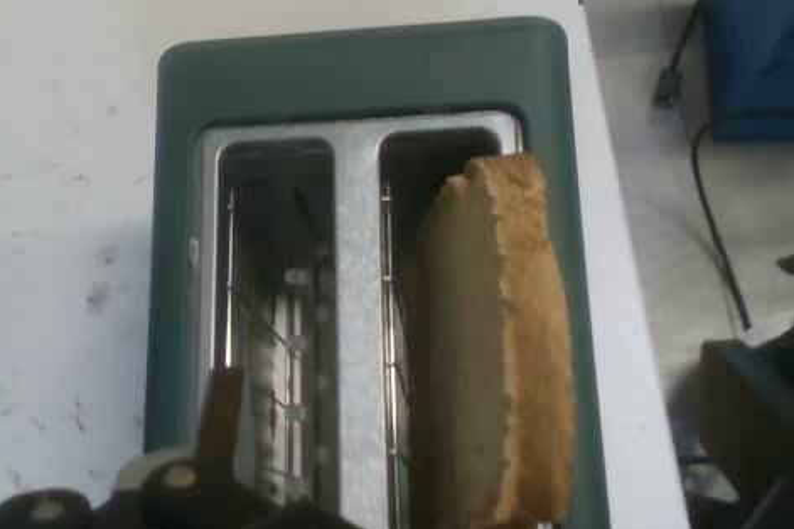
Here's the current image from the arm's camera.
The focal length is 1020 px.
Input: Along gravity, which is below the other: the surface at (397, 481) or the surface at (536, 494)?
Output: surface at (397, 481)
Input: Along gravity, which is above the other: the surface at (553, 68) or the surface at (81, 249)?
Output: surface at (553, 68)
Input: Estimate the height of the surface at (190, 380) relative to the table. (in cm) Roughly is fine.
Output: 16
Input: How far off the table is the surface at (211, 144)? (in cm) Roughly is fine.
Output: 16
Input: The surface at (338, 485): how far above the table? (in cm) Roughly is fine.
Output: 16
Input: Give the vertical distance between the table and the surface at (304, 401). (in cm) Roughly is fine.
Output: 8
